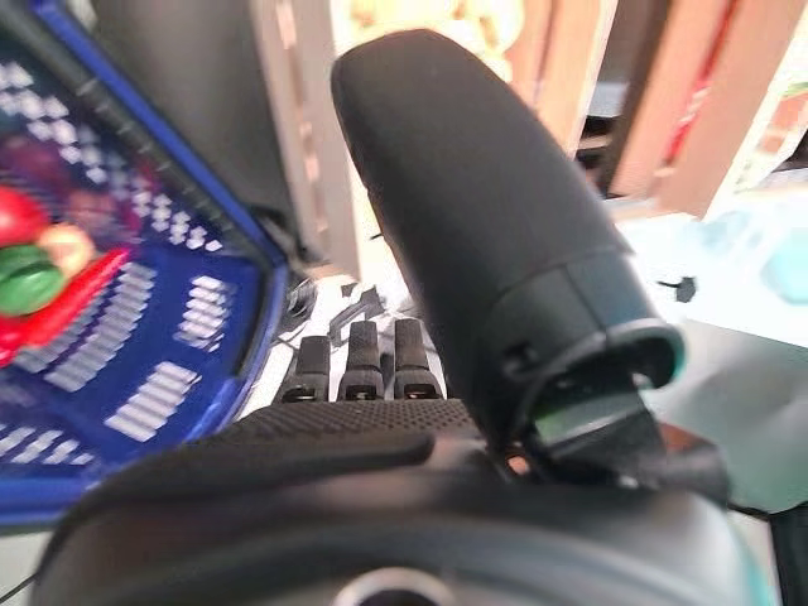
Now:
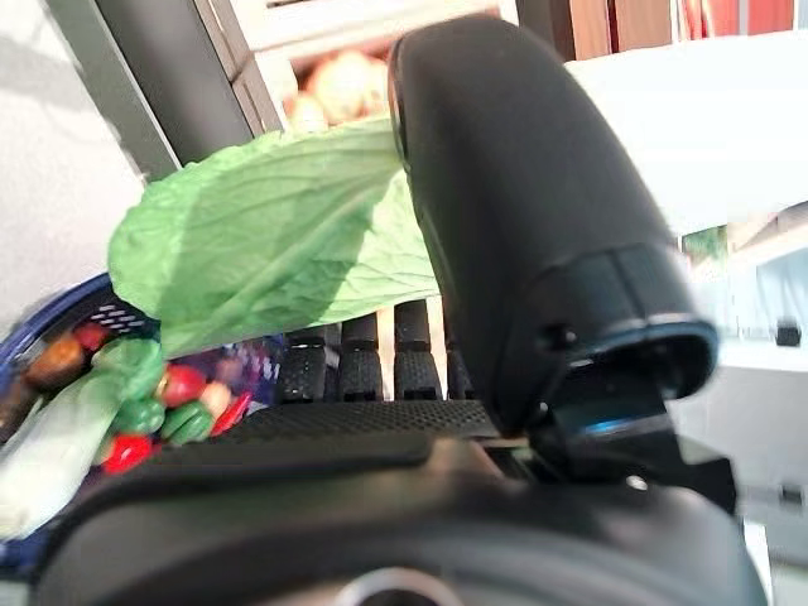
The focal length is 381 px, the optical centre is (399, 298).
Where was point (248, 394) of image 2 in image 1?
[123, 251]
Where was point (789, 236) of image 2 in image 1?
[802, 193]
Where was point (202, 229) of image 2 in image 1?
out of view
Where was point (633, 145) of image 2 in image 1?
out of view
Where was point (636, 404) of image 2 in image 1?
on the gripper
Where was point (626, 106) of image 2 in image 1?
out of view
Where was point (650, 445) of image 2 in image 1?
on the gripper
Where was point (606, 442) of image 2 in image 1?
on the gripper
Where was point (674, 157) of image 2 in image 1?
out of view
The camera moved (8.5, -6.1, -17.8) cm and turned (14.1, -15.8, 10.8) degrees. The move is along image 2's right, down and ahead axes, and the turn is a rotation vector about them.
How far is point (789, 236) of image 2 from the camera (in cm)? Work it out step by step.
Match in image 1: (802, 193)
Lens distortion: small
Without the rotation = (802, 193) rotated by (-14.1, 15.8, -10.8) degrees = (1037, 156)
Parallax in x = 1037 - 789 = 248 px
Pixels from centre = 1037 - 399 = 638 px
Depth = (focal length * move right - pixels from centre * move ahead) / parallax = (381 * 8.5 - 638 * (-17.8)) / 248 = (3238.5 - (-11356.4)) / 248 = 14594.9 / 248 = 58.9 cm
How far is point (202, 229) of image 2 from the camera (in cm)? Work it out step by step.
Match in image 1: out of view, so can't triangulate
Estimated depth ≈ 13.0 cm
